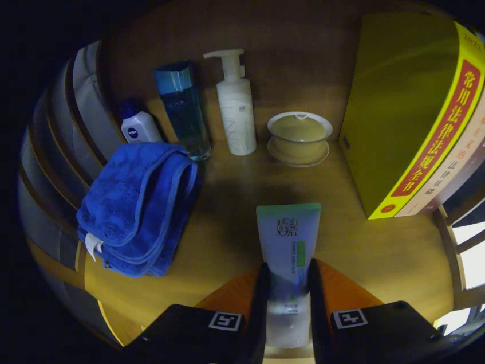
(1) What distance is the tall blue bottle at pixel (183, 112) from the camera at? Use centimeters. Digits only.
Solution: 23.4
(2) What distance is the white pump bottle at pixel (235, 106) from the camera at? Use centimeters. Digits only.
Solution: 23.2
(3) What distance is the wooden countertop at pixel (376, 252) from the camera at? Use centimeters. Digits only.
Solution: 15.7
(4) What distance is the folded blue towel at pixel (138, 207) from the camera at? Use centimeters. Digits only.
Solution: 17.0
(5) What distance is pixel (385, 151) from the camera at? Use centimeters. Digits only.
Solution: 14.7
(6) What distance is the saucer at pixel (299, 163) from the camera at? Use centimeters. Digits only.
Solution: 25.1
(7) Would you say pixel (256, 169) or pixel (352, 243) is farther from the camera?
Solution: pixel (256, 169)
